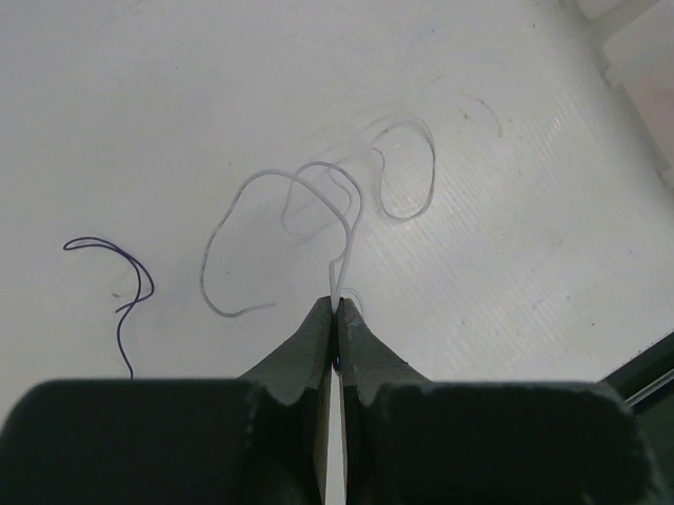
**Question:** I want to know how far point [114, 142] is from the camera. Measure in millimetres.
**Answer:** 310 millimetres

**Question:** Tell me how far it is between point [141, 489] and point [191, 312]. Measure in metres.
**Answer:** 0.306 metres

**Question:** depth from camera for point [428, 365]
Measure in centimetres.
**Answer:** 32.0 centimetres

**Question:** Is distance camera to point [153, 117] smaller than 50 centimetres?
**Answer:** Yes

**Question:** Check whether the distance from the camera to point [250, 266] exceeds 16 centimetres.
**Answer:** Yes

